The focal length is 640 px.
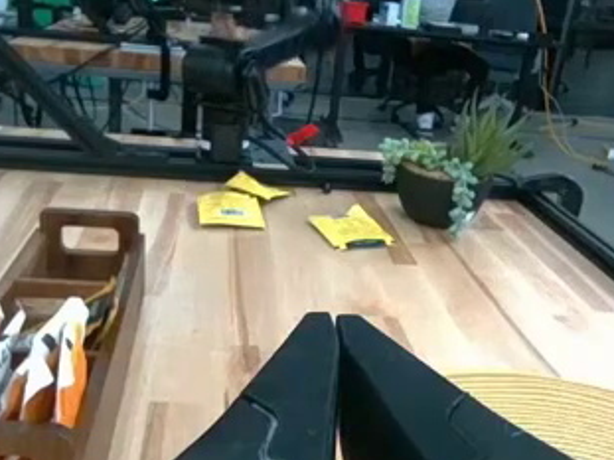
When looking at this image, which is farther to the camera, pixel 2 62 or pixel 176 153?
pixel 176 153

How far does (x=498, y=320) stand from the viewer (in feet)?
1.677

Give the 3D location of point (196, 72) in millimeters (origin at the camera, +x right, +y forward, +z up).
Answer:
(-122, 707, 173)

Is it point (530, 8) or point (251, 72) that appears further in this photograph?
point (530, 8)

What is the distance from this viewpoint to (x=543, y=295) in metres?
0.561

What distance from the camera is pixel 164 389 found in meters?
0.384

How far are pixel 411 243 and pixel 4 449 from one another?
0.464m

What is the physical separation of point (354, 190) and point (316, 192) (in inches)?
2.02

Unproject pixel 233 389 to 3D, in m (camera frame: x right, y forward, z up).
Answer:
(-0.045, 0.391, -0.098)

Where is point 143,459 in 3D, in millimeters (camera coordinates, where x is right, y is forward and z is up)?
(-85, 328, -118)

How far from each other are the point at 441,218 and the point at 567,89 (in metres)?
4.593

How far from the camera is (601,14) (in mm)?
4576

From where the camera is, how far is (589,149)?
15.940ft

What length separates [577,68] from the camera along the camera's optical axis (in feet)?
15.523

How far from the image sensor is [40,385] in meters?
0.247

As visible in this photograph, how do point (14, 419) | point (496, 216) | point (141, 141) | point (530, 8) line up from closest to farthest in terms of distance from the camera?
point (14, 419), point (496, 216), point (141, 141), point (530, 8)

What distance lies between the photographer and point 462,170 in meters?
0.647

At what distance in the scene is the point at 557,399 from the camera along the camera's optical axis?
1.362 feet

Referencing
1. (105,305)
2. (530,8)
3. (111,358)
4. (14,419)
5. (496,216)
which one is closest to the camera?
(14,419)

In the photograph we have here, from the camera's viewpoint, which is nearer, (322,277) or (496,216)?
(322,277)

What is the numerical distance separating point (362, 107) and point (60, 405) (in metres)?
4.495

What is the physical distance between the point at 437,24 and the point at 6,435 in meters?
4.328

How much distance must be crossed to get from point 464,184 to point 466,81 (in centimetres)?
413.8
